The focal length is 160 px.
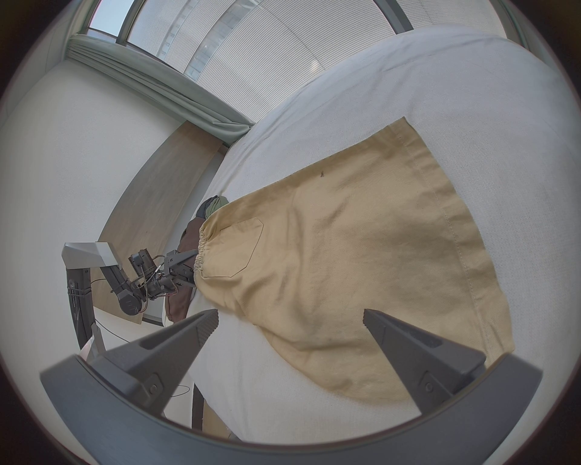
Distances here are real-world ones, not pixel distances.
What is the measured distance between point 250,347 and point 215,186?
2.652 feet

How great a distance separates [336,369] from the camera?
0.341 feet

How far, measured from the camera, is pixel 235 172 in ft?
2.07

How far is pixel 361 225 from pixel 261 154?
0.47 meters

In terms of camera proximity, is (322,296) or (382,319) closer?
(382,319)

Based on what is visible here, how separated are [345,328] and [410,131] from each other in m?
0.21

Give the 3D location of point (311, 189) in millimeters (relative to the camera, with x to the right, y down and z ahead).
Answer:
(32, -63, 220)

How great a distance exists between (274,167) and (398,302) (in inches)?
14.39

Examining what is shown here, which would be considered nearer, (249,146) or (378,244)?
(378,244)

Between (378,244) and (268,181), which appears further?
(268,181)

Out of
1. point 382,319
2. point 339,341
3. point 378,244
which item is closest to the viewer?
point 382,319

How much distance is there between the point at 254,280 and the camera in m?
0.19

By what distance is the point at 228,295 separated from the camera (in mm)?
230

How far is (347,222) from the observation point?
0.17m

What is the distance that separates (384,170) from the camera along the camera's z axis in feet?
0.51

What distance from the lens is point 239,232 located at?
1.007 feet

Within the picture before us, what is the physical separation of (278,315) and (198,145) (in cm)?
140.6

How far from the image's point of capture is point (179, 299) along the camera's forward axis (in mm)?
420

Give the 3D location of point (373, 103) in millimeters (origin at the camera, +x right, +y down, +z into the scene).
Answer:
(160, -245, 221)

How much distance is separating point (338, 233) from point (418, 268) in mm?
86

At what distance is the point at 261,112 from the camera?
1070 mm

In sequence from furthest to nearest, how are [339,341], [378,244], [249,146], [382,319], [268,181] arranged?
[249,146] > [268,181] > [378,244] > [339,341] > [382,319]

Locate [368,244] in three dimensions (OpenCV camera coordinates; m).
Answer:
(0.076, 0.011, 0.142)
